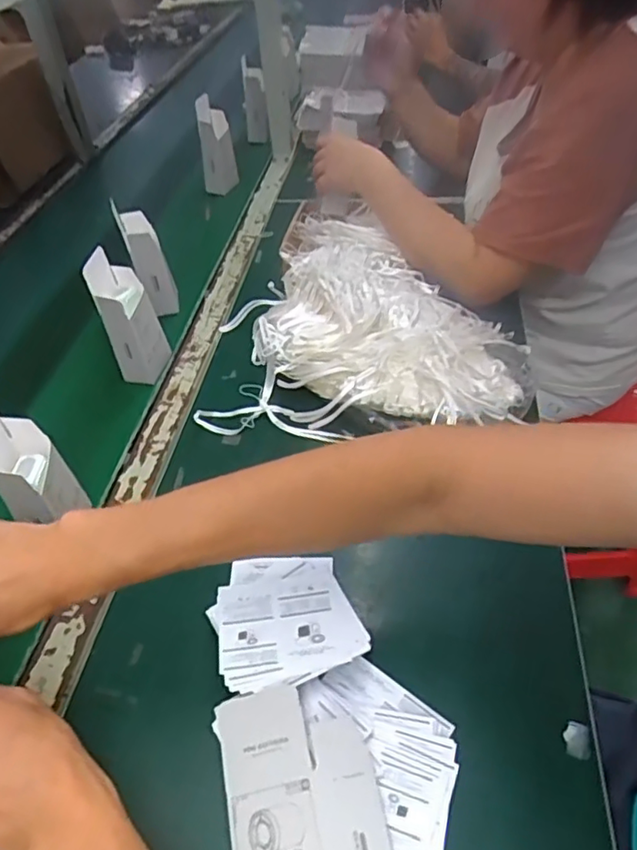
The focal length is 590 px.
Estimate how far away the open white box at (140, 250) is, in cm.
81.4
